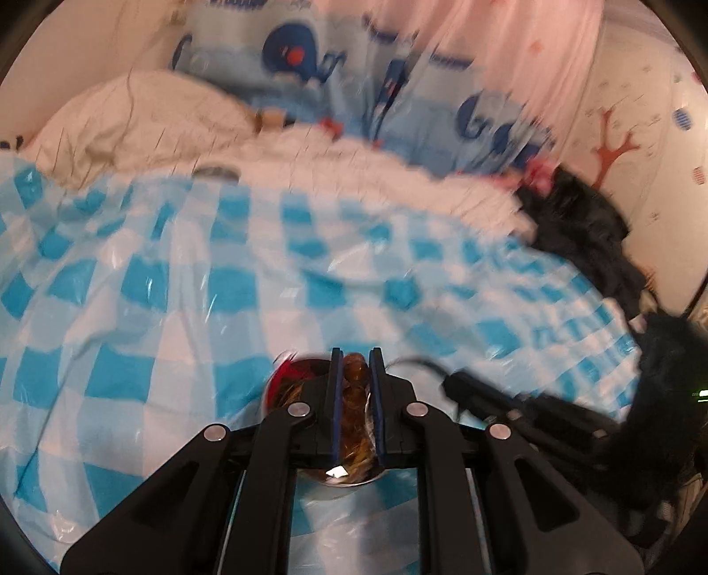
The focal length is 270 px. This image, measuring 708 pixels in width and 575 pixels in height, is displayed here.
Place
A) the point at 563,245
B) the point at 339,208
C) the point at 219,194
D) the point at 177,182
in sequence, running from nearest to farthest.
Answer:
1. the point at 177,182
2. the point at 219,194
3. the point at 339,208
4. the point at 563,245

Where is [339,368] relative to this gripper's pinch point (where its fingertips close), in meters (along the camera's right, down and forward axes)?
(-0.005, -0.002, -0.023)

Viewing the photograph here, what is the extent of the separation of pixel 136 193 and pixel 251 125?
0.51 m

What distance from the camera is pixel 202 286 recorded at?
0.24 metres

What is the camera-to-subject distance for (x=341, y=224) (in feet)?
1.48

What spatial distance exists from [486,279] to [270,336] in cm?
33.9

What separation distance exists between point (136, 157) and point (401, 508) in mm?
748

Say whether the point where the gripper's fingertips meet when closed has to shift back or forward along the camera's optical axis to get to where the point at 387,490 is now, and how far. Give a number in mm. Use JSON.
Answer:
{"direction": "forward", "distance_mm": 28}

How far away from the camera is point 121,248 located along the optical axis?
0.21m

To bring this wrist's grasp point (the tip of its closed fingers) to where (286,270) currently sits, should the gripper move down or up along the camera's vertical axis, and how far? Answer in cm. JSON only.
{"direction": "up", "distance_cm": 5.5}

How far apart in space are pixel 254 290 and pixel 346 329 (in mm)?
105

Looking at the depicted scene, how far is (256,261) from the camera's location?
294 mm

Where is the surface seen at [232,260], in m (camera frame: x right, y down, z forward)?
(-0.130, -0.030, 0.279)

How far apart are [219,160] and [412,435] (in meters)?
0.64

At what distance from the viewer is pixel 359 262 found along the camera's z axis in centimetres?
35.4

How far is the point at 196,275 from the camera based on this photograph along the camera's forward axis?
0.807 ft

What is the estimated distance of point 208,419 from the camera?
0.16 meters

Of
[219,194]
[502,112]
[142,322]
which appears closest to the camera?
[142,322]

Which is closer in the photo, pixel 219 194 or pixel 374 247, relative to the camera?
pixel 374 247

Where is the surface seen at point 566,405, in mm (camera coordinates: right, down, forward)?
(130, 71, 115)

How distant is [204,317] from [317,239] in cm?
21.6

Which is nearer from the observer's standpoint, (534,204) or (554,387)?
(554,387)

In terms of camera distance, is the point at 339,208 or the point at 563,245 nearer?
the point at 339,208

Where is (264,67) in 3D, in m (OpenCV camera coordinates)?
(-0.277, -0.707, 0.623)

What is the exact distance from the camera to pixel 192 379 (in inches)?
7.27

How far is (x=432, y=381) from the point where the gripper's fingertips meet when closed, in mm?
146

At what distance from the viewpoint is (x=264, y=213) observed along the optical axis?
421 millimetres
